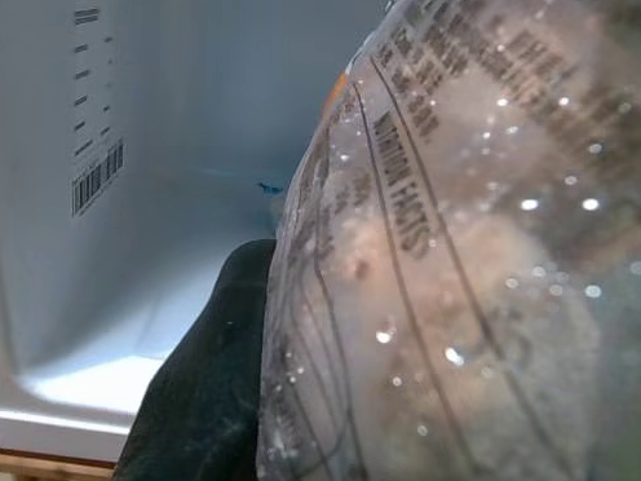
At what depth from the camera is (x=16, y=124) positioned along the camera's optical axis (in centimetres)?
17.2

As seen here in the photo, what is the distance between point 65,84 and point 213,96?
149 mm

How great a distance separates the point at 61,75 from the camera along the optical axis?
19.5 centimetres

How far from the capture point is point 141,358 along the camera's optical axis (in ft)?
0.805

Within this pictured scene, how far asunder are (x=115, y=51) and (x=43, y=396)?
0.159m

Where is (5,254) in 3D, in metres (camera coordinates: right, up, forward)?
(-0.112, -0.005, 0.183)

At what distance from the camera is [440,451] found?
0.187 ft

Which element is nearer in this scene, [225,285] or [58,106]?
[225,285]

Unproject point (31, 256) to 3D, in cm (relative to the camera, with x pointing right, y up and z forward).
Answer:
(-11.2, -0.6, 20.1)

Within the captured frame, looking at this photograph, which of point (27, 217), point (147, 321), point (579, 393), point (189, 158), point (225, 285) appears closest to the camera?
point (579, 393)

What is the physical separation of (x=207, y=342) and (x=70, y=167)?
18.5cm

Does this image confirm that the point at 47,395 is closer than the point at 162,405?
No

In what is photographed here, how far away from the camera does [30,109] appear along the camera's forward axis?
178mm

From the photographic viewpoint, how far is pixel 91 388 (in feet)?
0.754

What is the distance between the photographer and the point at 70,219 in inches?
9.04

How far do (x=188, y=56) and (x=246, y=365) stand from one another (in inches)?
11.86

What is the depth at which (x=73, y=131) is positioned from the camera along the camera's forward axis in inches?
8.46

